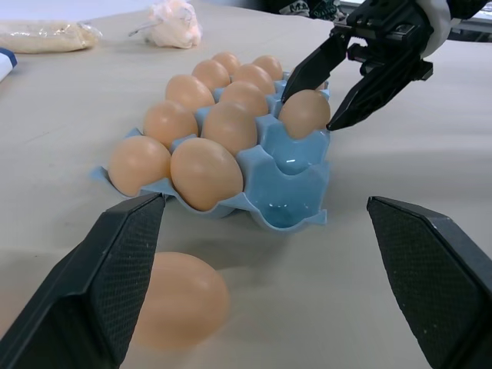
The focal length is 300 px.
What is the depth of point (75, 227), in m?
0.188
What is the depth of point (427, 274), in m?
0.071
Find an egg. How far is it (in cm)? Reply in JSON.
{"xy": [205, 172], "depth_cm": 16.8}
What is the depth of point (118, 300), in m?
0.067
